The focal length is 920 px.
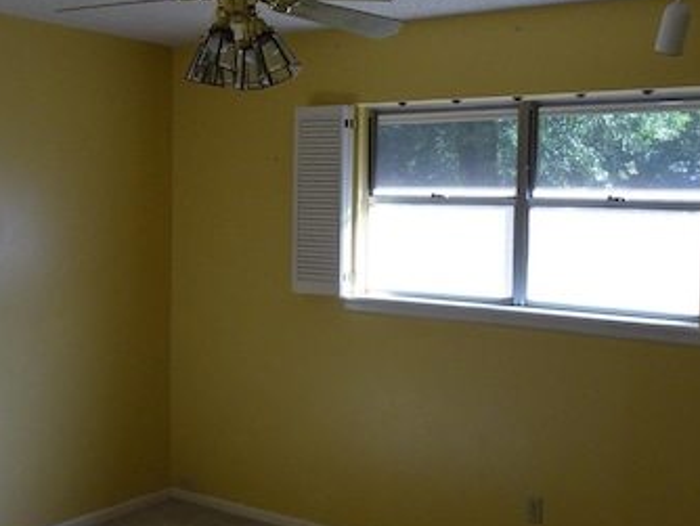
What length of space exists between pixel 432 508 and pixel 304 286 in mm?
1170

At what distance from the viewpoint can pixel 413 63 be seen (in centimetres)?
411

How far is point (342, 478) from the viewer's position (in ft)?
14.5

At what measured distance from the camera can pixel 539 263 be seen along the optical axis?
398 centimetres

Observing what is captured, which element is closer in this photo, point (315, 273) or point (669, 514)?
point (669, 514)

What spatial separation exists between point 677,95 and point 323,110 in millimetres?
1540

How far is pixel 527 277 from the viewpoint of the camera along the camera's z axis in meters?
4.01

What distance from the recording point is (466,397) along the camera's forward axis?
4.05 meters

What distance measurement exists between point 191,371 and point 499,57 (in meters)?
2.32

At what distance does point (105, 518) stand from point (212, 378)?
2.89 feet

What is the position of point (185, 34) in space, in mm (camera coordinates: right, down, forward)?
(-809, -1123, 4440)

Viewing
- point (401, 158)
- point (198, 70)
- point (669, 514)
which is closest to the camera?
point (198, 70)

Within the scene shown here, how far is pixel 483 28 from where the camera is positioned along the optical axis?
3.92 m

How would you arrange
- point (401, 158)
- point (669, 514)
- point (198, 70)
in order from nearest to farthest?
1. point (198, 70)
2. point (669, 514)
3. point (401, 158)

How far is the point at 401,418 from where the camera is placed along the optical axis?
13.9ft

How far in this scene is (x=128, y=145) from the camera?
4.63 metres

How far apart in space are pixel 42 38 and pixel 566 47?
233cm

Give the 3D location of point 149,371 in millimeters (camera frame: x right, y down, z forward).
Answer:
(-1073, 582, 4874)

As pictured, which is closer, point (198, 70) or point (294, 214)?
point (198, 70)

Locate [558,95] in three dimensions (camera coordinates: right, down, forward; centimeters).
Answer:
(85, -69, 379)

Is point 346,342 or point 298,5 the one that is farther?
point 346,342

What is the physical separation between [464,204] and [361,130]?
62 centimetres

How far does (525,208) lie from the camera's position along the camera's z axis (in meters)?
3.96
